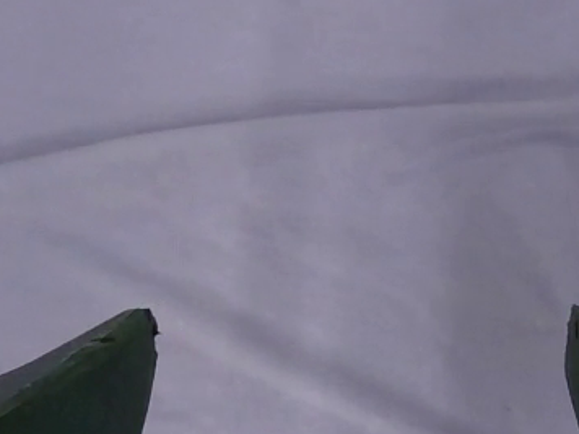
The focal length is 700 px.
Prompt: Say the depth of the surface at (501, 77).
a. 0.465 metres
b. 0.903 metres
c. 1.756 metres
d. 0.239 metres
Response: d.

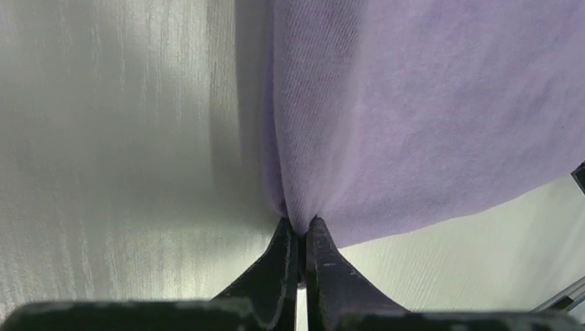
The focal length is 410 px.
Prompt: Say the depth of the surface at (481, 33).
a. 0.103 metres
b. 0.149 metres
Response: b.

